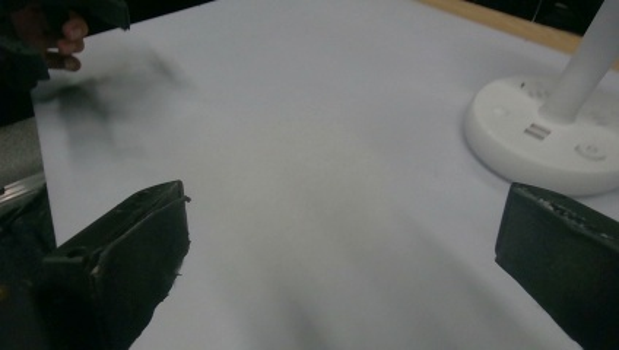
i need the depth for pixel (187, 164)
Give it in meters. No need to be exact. 0.27
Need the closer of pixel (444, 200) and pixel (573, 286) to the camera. pixel (573, 286)
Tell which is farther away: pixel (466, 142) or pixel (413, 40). pixel (413, 40)
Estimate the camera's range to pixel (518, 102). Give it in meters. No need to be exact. 0.25
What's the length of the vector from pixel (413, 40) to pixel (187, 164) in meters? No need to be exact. 0.30
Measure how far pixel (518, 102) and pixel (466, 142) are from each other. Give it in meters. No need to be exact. 0.05
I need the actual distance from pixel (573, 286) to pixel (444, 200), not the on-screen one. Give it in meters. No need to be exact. 0.17
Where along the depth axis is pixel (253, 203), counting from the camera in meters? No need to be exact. 0.24
